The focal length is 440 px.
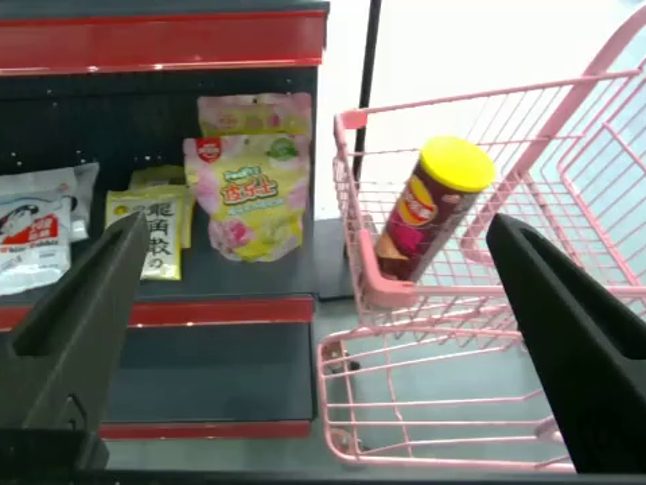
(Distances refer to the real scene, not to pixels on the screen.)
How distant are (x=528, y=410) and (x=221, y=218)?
0.871 m

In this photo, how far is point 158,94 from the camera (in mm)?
696

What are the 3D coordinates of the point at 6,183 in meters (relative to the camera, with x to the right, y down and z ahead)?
(-0.529, -0.098, 0.689)

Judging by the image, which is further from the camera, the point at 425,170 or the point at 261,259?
the point at 261,259

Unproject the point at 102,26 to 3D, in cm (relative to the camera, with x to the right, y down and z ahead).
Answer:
(-16.9, -16.6, 32.4)

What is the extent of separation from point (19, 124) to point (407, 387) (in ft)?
3.177

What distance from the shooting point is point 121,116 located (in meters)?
0.718

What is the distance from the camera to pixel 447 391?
107.8cm

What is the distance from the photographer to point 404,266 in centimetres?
47.0

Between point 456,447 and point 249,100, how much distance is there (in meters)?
0.858

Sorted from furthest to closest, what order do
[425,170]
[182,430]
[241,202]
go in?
[182,430]
[241,202]
[425,170]

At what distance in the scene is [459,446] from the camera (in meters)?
1.011

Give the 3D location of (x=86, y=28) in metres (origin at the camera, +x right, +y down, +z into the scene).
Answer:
(-0.182, -0.165, 0.323)

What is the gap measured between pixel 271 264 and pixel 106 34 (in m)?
0.421

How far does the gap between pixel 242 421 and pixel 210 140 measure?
60.7 centimetres

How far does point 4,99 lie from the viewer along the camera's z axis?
667 mm

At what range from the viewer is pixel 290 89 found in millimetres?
715

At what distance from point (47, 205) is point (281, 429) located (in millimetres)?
638

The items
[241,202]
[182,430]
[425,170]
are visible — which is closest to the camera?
[425,170]

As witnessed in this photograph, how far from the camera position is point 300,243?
2.353 ft

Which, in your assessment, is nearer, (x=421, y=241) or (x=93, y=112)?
(x=421, y=241)

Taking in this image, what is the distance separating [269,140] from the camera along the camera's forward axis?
0.602 meters

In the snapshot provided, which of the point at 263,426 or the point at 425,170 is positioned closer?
the point at 425,170
